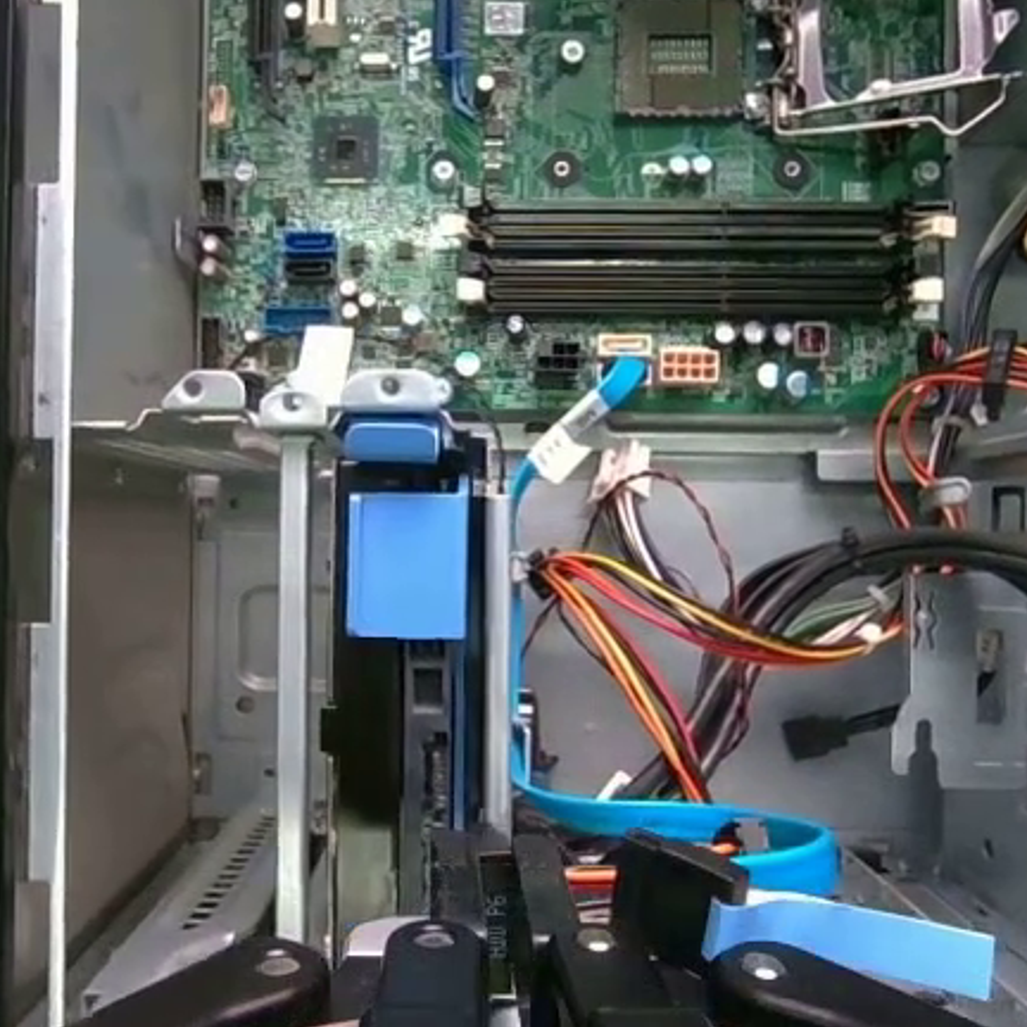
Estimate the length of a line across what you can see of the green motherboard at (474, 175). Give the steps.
True span ≈ 24.2 cm
Endpoints: (205, 175), (944, 175)
Apparent span = 944 - 205 = 739 px
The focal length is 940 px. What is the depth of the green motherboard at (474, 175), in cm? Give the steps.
Distance = focal length × true span / apparent span = 940 × 24.2 / 739 = 30.8 cm
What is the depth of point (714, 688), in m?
0.257
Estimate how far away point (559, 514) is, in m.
0.318
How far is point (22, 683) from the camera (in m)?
0.160
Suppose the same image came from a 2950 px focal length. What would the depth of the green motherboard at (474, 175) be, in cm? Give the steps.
Distance = focal length × true span / apparent span = 2950 × 24.2 / 739 = 96.6 cm
